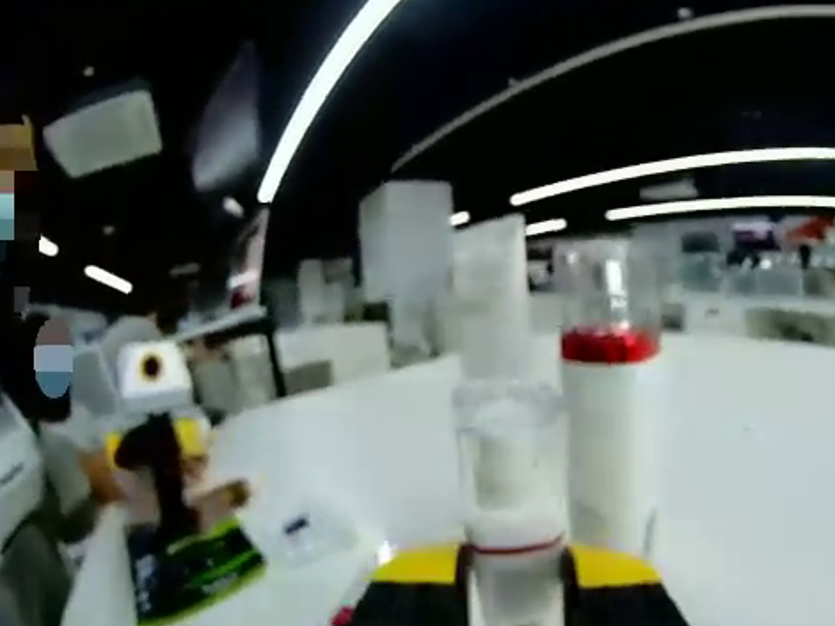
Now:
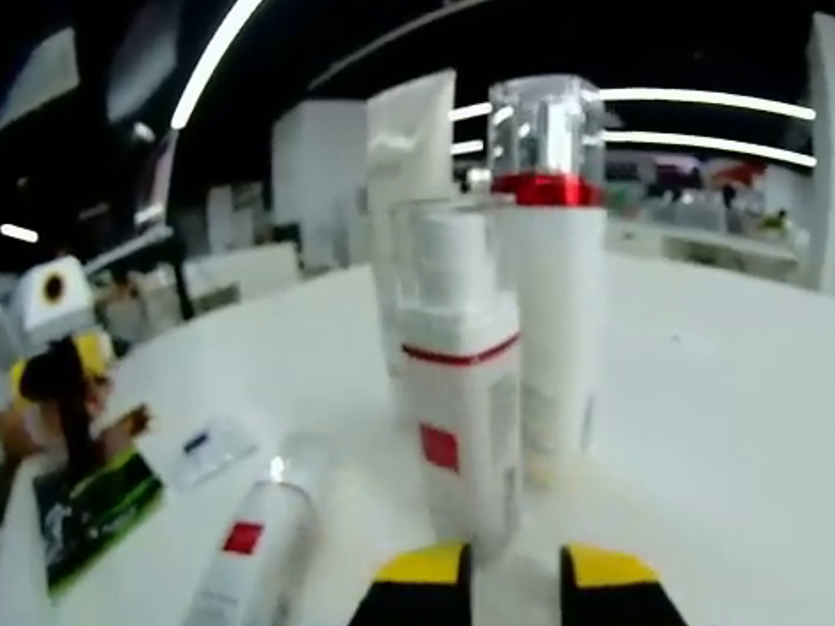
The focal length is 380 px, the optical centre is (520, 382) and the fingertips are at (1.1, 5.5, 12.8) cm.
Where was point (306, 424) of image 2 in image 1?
[399, 517]
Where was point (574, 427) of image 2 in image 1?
[635, 541]
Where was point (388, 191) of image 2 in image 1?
[474, 326]
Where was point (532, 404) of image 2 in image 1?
[594, 522]
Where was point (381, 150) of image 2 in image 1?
[461, 290]
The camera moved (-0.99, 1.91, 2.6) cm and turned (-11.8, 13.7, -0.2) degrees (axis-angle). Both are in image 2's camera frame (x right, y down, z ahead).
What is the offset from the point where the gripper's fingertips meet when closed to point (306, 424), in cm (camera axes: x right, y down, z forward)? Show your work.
Same point in image 1: (399, 517)
Lens distortion: too large to triangulate
Depth by eye ≈ 21.1 cm
Right of the camera ≈ -13.5 cm
Down from the camera ≈ 2.6 cm
From the fingertips = (right, down, depth) − fingertips = (-13.5, 2.6, 21.1) − (1.1, 5.5, 12.8) = (-14.6, -2.9, 8.3) cm
If I closed now, would that point be between the fingertips? no
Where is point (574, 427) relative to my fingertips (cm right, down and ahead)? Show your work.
Same point in image 1: (635, 541)
Lens distortion: too large to triangulate
Depth by eye ≈ 15.2 cm
Right of the camera = (x − centre x) × depth ÷ focal length = (574 − 520) × 15.2 ÷ 380 = 2.2 cm
Down from the camera = (y − centre y) × depth ÷ focal length = (427 − 382) × 15.2 ÷ 380 = 1.8 cm
From the fingertips = (right, down, depth) − fingertips = (2.2, 1.8, 15.2) − (1.1, 5.5, 12.8) = (1.1, -3.7, 2.4) cm
If I closed now, would that point be between the fingertips? no
